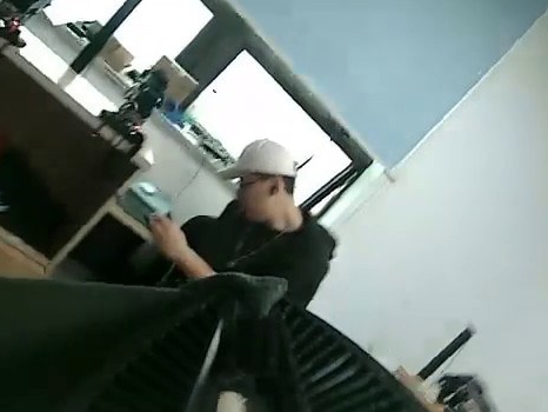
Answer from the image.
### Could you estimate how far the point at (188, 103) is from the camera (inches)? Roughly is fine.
Roughly 99 inches

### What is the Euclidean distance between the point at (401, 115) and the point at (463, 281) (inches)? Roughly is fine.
Roughly 40 inches

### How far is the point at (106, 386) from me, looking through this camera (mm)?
Roughly 92 millimetres

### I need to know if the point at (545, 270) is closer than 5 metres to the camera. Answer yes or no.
Yes

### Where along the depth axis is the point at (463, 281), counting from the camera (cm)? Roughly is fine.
Roughly 288 centimetres

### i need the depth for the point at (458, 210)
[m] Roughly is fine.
Roughly 2.76 metres

